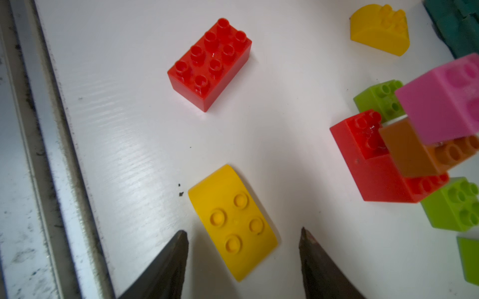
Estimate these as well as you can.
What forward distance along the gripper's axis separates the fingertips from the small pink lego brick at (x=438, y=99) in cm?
1.7
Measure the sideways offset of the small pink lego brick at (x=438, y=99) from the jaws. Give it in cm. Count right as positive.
+9.0
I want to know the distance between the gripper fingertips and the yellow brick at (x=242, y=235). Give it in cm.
0.4
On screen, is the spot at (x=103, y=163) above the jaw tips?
yes
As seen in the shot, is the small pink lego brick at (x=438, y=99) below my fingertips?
no
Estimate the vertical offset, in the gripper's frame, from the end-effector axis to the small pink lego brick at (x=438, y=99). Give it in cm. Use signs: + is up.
+7.2
